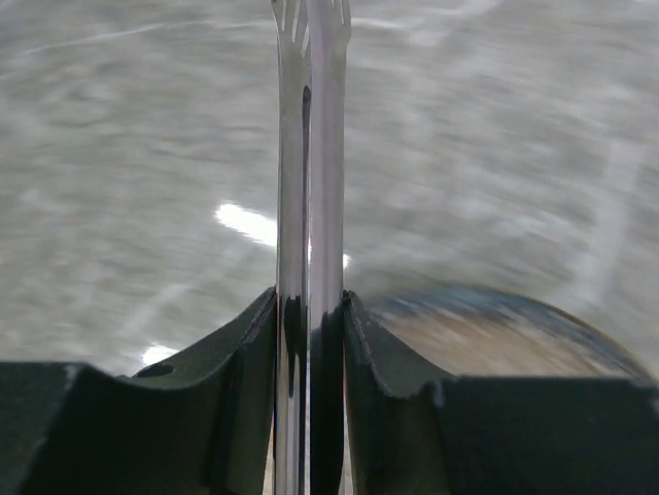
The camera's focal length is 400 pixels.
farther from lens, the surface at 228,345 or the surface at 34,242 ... the surface at 34,242
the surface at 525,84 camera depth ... 0.250 m
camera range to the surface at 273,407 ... 0.124 m
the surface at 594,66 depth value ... 0.250 m
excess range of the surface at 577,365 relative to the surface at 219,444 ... 0.157 m
